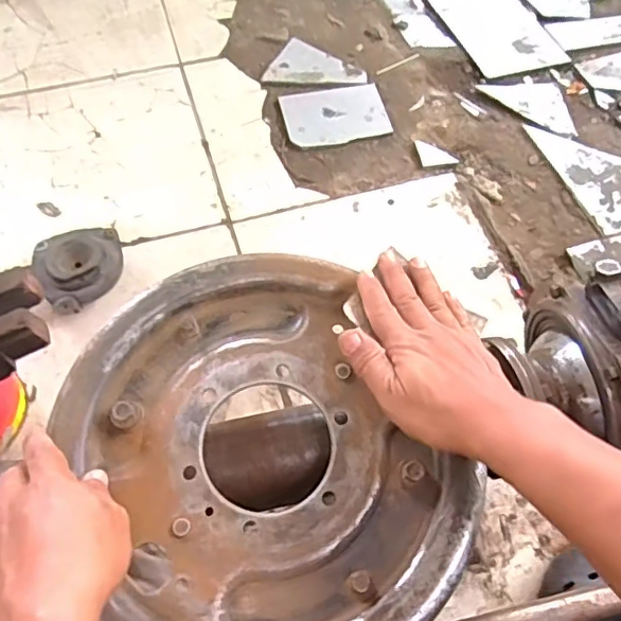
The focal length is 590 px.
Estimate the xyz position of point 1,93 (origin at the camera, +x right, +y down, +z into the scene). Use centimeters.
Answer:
(-53.9, -37.8, 102.9)

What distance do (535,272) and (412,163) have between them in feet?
0.924

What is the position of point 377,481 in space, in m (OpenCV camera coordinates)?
(0.047, 0.120, 0.414)

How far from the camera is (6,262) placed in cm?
87.7

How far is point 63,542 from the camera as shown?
12.31 inches

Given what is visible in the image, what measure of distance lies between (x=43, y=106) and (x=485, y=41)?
33.14 inches

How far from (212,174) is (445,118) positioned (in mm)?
436

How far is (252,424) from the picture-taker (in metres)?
0.466

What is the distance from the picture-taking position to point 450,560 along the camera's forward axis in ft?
1.258

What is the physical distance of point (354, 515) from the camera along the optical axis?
1.325 feet

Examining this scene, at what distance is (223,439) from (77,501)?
5.35 inches

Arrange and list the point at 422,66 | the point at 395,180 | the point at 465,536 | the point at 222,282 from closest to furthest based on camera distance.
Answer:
the point at 465,536 < the point at 222,282 < the point at 395,180 < the point at 422,66

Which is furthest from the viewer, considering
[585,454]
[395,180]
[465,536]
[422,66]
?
[422,66]

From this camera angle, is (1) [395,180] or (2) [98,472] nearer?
(2) [98,472]

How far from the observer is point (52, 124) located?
3.304 feet

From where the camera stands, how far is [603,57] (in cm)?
115.6

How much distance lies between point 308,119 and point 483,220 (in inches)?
14.06

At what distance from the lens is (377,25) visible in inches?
46.70

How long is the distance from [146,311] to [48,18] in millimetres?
944

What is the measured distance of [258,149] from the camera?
1016 mm

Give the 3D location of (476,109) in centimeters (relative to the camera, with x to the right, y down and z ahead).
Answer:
(30.4, -36.8, 108.1)

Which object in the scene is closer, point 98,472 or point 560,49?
point 98,472

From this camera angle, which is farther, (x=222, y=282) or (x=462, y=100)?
(x=462, y=100)
